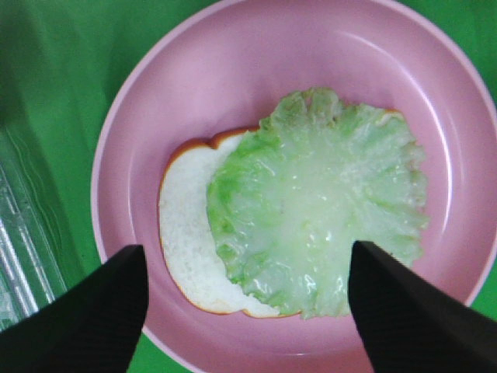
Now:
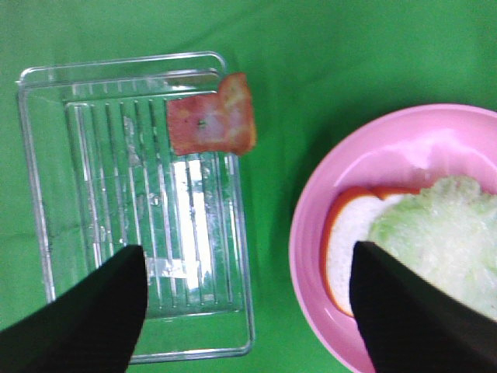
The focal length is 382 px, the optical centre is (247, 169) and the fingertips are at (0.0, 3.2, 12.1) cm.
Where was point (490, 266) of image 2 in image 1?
[377, 200]
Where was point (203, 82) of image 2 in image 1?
out of view
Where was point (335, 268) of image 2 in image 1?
[177, 256]
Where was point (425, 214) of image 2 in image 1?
[273, 153]
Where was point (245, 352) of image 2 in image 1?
out of view
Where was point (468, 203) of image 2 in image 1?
[328, 125]
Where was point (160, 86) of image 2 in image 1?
out of view
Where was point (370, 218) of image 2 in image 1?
[205, 177]
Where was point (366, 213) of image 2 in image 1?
[200, 171]
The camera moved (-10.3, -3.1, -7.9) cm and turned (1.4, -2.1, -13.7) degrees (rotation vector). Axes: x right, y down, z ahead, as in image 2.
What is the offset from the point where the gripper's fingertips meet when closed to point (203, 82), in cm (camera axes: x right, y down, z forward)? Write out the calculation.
Same point in image 1: out of view, so can't triangulate
Depth ≈ 27.7 cm
Right of the camera = (x − centre x) × depth / focal length = (203 − 247) × 27.7 / 382 = -3.2 cm
Down from the camera = (y − centre y) × depth / focal length = (82 − 169) × 27.7 / 382 = -6.3 cm
Offset = (right, down, depth) − fingertips = (-3.2, -6.3, 27.7) − (0.0, 3.2, 12.1) = (-3.2, -9.5, 15.6) cm
Between the fingers? no
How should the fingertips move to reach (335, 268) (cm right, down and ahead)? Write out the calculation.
Same point in image 1: (177, 256)
Lens distortion: small
Without the rotation = (177, 256) rotated by (-1.4, 2.1, 13.7) degrees = (171, 248)
Disparity in x = 171 − 335 = -164 px
Pixels from centre = 171 − 247 = -76 px
Depth = (focal length × move right − pixels from centre × move ahead) / disparity = (382 × (-10.3) − (-76) × (-7.9)) / (-164) = (-3934.6 − 600.4) / (-164) = -4535 / (-164) = 27.7 cm
Right of the camera = (x − centre x) × depth / focal length = (335 − 247) × 27.7 / 382 = 6.4 cm
Down from the camera = (y − centre y) × depth / focal length = (268 − 169) × 27.7 / 382 = 7.2 cm
Offset = (right, down, depth) − fingertips = (6.4, 7.2, 27.7) − (0.0, 3.2, 12.1) = (6.4, 4.0, 15.6) cm
Between the fingers? no
